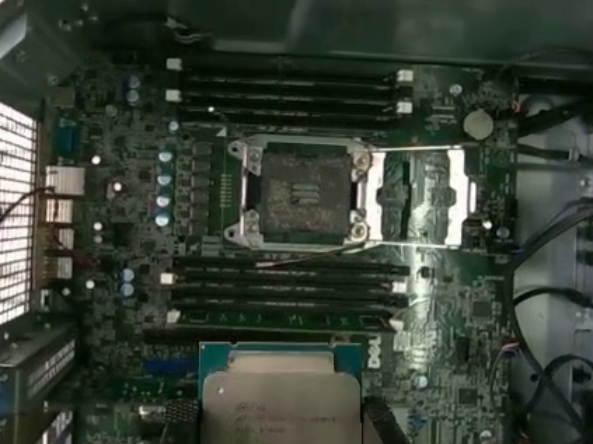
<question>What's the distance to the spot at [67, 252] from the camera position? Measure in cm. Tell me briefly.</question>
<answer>The depth of the spot at [67, 252] is 33.5 centimeters.</answer>
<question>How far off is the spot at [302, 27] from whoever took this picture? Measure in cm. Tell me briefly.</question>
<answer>The estimated depth of the spot at [302, 27] from the camera is 30.6 centimeters.</answer>
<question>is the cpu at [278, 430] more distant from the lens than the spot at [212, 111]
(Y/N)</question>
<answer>N.</answer>
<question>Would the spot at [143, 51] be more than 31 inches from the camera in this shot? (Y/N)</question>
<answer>N.</answer>
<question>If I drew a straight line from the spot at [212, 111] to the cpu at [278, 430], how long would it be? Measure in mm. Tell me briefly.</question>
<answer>Measured in 3D, the distance from the spot at [212, 111] to the cpu at [278, 430] is 246 millimeters.</answer>
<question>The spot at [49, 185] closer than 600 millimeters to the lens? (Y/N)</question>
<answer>Y.</answer>
